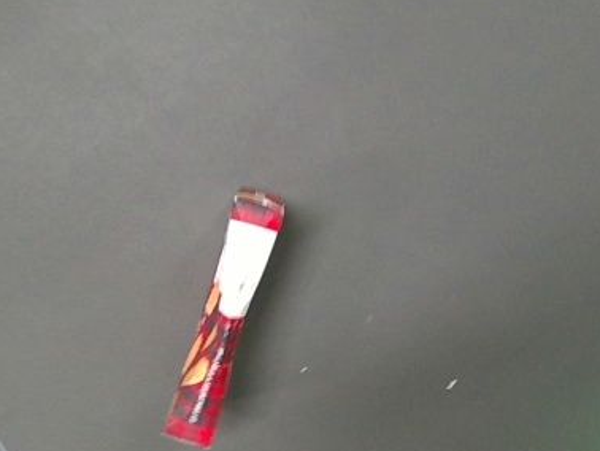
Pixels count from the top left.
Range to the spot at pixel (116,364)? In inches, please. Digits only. 23.8
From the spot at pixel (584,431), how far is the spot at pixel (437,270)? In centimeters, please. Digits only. 23.5
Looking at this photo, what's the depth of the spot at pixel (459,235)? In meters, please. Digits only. 0.595
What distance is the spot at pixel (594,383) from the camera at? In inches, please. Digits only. 24.1
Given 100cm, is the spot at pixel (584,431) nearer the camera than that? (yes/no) Yes
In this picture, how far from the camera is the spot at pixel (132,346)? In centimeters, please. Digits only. 60.3
